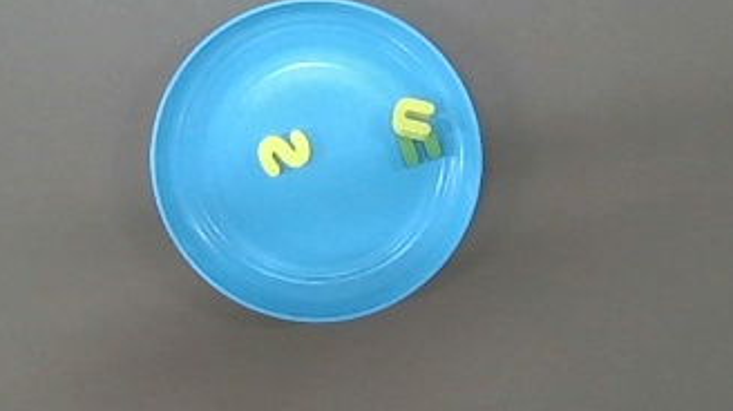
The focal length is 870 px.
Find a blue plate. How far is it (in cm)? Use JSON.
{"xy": [327, 242], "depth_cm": 54.2}
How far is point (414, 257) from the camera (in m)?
0.534
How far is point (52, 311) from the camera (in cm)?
56.3
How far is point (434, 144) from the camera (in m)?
0.525
